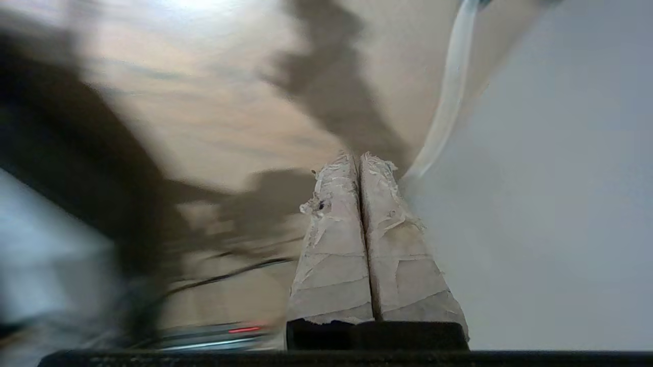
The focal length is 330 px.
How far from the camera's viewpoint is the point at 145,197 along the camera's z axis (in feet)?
1.97

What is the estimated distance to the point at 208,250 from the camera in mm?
705

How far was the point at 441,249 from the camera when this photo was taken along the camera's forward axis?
1.990 feet

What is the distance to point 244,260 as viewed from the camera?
74.0 centimetres

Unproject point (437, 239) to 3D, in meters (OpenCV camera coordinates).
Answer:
(0.208, 0.099, 0.617)

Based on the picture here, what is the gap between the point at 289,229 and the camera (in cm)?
70.9

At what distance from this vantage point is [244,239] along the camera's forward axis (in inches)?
27.76

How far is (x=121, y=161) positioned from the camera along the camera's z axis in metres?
0.55

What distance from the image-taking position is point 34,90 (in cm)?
46.7

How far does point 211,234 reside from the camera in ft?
2.24
